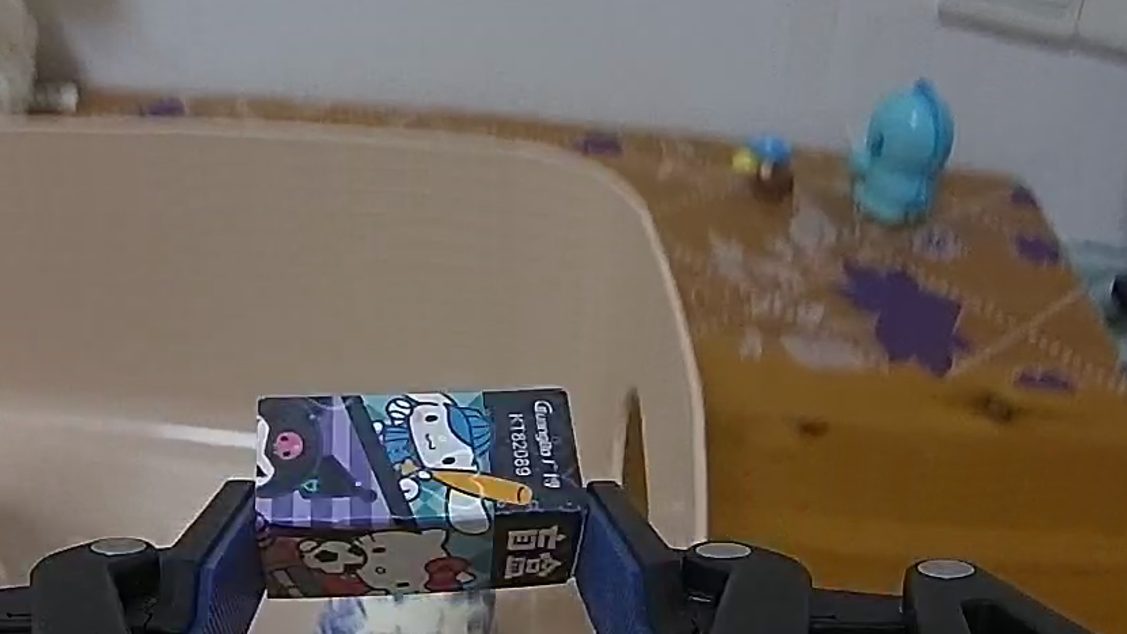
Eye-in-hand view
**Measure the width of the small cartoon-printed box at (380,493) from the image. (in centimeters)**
Approximately 2.8 cm

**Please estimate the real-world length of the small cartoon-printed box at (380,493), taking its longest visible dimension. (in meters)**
Approximately 0.043 m

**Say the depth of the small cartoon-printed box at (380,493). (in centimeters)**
Approximately 12.8 cm

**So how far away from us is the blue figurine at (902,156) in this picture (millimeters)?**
Approximately 449 mm

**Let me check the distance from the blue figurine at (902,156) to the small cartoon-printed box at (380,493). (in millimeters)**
Approximately 405 mm

